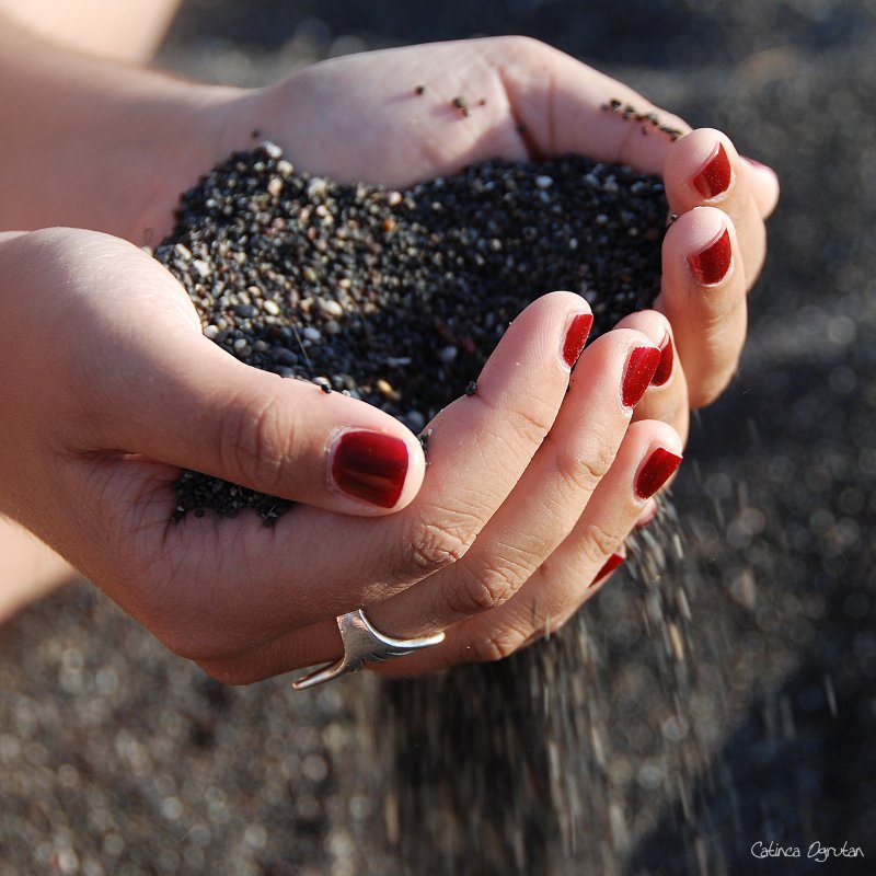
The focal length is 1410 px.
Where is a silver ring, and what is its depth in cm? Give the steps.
Location: (364, 648)
Edges: (292, 682), (442, 633)
Size in pixels = sqrt((442 - 292)^2 + (682 - 633)^2) = 158 px
Real size: about 2.5 cm
Depth = focal length * real size / size in pixels = 1410 * 2.5 / 158 = 22.3 cm
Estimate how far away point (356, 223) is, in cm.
25.9
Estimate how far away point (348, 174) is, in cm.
26.8
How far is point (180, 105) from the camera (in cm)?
28.4
